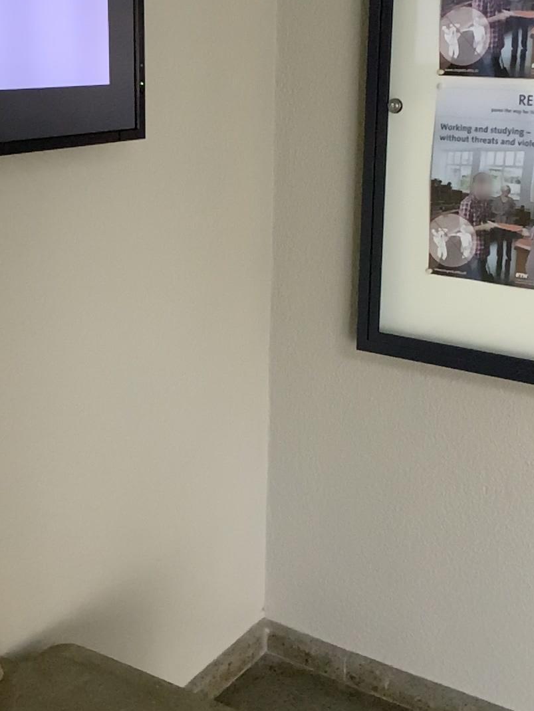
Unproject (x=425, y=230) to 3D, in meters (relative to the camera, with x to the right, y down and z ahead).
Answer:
(0.35, -0.27, 2.31)

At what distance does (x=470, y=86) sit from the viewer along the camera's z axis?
218 cm

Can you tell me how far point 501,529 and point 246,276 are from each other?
81 centimetres

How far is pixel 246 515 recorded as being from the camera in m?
2.68

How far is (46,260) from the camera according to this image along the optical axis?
1.91 metres

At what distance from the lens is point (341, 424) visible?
8.44 ft

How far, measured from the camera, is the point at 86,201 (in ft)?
6.46

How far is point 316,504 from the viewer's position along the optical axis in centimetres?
268

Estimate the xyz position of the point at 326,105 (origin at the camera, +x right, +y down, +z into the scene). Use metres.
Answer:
(0.13, -0.57, 2.37)

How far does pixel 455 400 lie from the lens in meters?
2.38

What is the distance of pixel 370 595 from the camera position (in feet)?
8.69

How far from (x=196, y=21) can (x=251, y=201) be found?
1.50ft

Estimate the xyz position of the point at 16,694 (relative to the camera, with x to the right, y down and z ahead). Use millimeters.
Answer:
(-428, 577, 1879)

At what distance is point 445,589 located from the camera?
8.29 feet

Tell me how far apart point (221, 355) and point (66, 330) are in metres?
0.55
